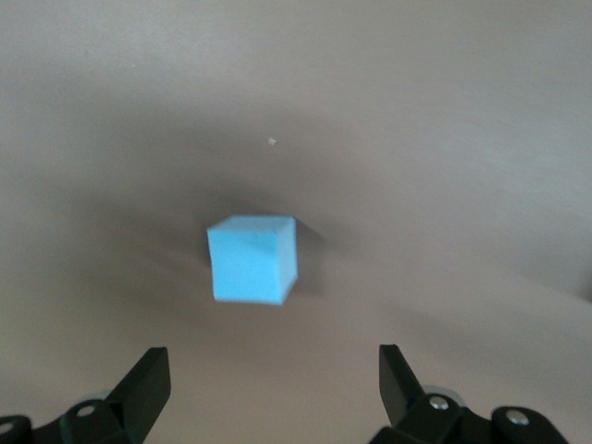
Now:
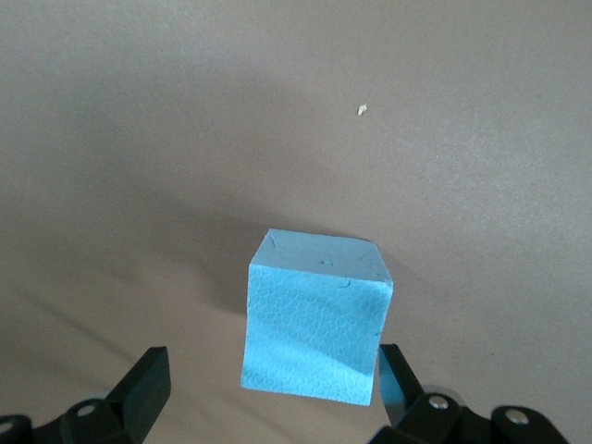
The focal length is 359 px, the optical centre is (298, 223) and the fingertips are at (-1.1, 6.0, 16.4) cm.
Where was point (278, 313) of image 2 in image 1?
[226, 256]
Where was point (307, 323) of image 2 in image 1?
[241, 259]
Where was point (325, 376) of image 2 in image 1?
[255, 288]
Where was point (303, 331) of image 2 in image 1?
[240, 264]
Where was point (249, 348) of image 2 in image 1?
[215, 277]
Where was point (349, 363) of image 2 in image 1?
[266, 279]
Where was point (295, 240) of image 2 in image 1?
[242, 219]
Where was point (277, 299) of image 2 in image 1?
[224, 248]
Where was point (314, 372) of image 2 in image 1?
[249, 286]
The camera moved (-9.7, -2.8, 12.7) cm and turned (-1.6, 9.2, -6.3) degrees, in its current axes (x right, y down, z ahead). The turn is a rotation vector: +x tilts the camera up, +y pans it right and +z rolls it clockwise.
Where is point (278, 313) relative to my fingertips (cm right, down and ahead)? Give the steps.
Same point in image 1: (226, 256)
Lens distortion: small
Corrected for the turn = (226, 256) rotated by (1.6, -9.2, 6.3) degrees = (161, 236)
Shift in x = 161 - 278 = -117 px
Pixels from centre = 161 - 298 = -137 px
Depth = (focal length * move right - pixels from centre * move ahead) / shift = (359 * (-9.7) - (-137) * 12.7) / (-117) = (-3482.3 - (-1739.9)) / (-117) = -1742.4 / (-117) = 14.9 cm
Right of the camera = (x - centre x) * depth / focal length = (278 - 298) * 14.9 / 359 = -0.8 cm
Down from the camera = (y - centre y) * depth / focal length = (313 - 223) * 14.9 / 359 = 3.7 cm
Offset = (right, down, depth) - fingertips = (-0.8, 3.7, 14.9) - (-1.1, 6.0, 16.4) = (0.3, -2.3, -1.5) cm
If I closed now, would that point be between the fingertips? no
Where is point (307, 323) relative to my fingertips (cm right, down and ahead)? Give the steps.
Same point in image 1: (241, 259)
Lens distortion: small
Corrected for the turn = (241, 259) rotated by (1.6, -9.2, 6.3) degrees = (177, 240)
Shift in x = 177 - 307 = -130 px
Pixels from centre = 177 - 298 = -121 px
Depth = (focal length * move right - pixels from centre * move ahead) / shift = (359 * (-9.7) - (-121) * 12.7) / (-130) = (-3482.3 - (-1536.7)) / (-130) = -1945.6 / (-130) = 15.0 cm
Right of the camera = (x - centre x) * depth / focal length = (307 - 298) * 15.0 / 359 = 0.4 cm
Down from the camera = (y - centre y) * depth / focal length = (323 - 223) * 15.0 / 359 = 4.2 cm
Offset = (right, down, depth) - fingertips = (0.4, 4.2, 15.0) - (-1.1, 6.0, 16.4) = (1.5, -1.8, -1.4) cm
If I closed now, would that point be between the fingertips? no
